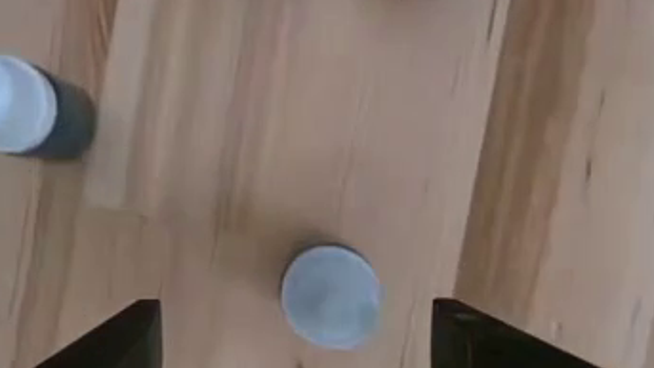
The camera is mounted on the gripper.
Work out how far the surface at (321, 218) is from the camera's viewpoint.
About 14.1 cm from the camera.
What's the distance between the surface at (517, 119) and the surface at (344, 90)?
About 3.9 cm apart.
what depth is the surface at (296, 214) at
It's 14.1 cm away.
